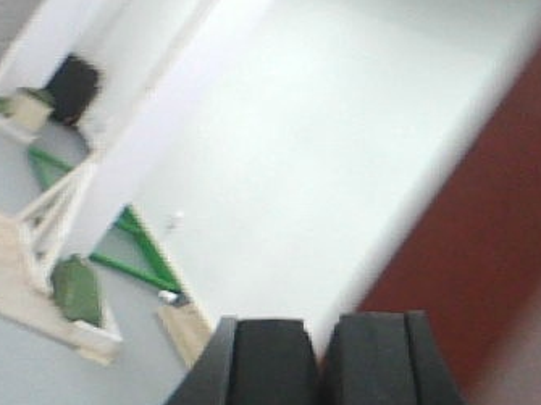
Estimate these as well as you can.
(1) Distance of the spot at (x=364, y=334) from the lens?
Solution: 4 in
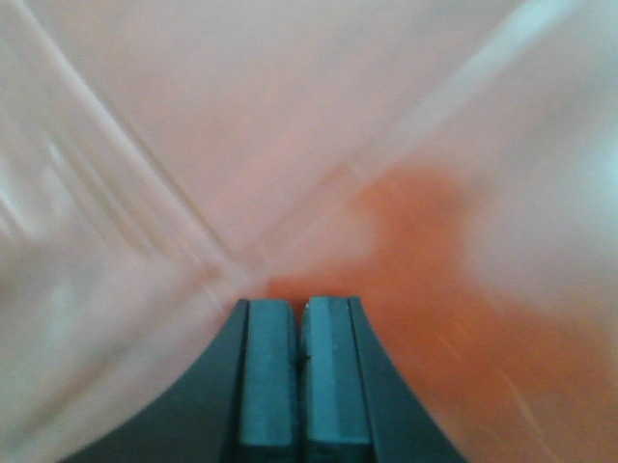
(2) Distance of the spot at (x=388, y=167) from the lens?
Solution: 5 in
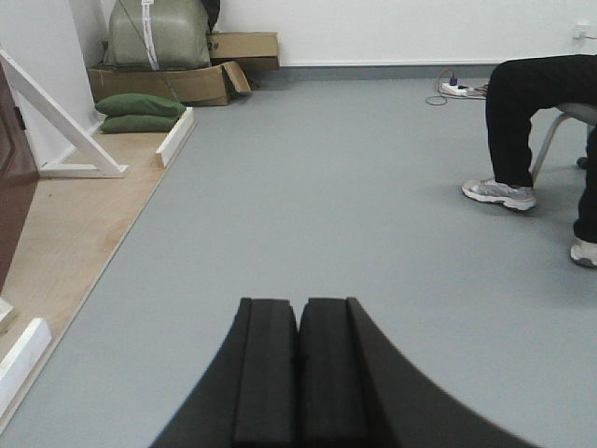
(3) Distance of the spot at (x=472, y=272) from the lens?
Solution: 62 in
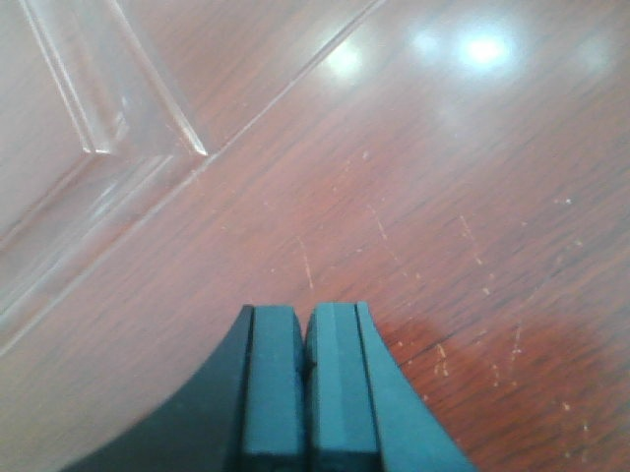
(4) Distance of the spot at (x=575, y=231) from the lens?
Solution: 6 in
